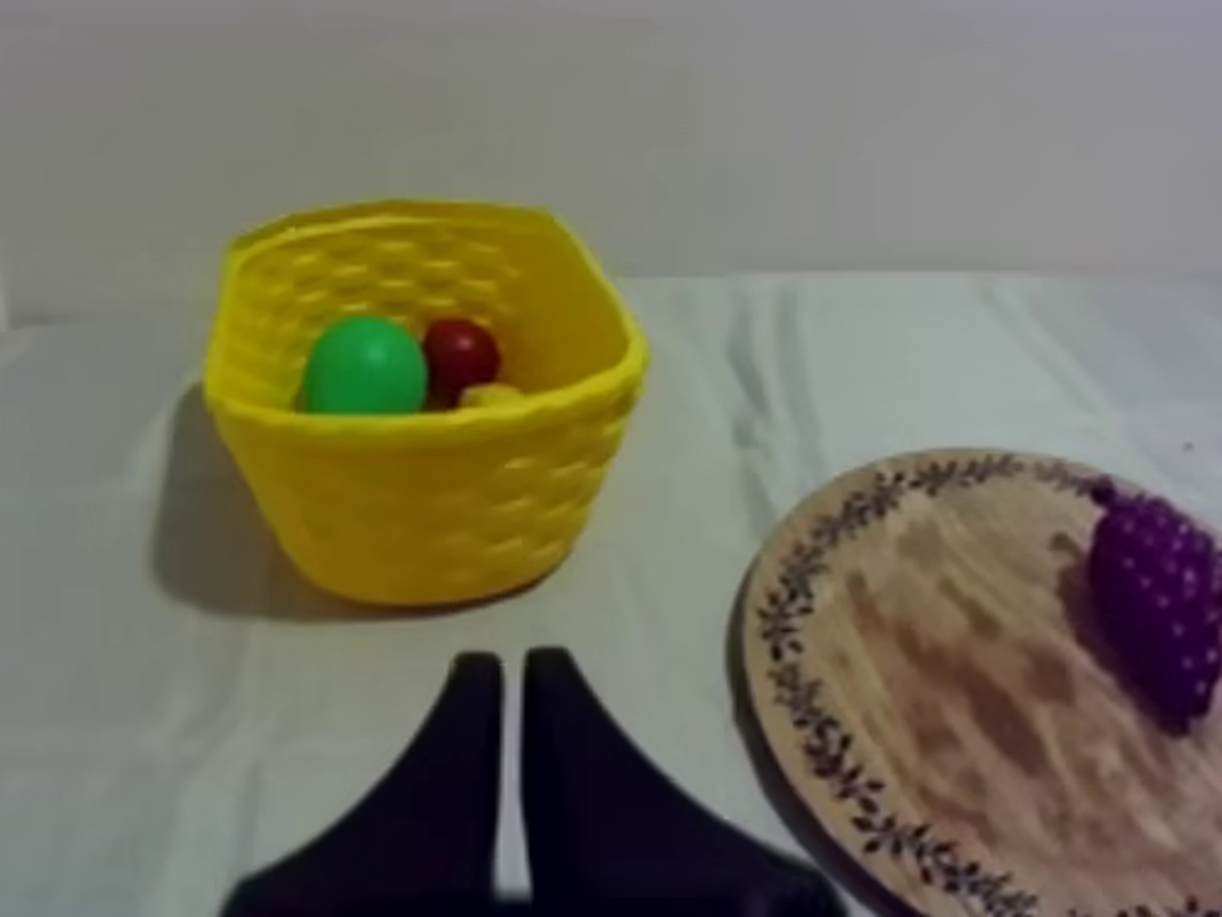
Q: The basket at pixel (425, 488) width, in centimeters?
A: 18.2cm
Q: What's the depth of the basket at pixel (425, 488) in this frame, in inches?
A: 15.3in
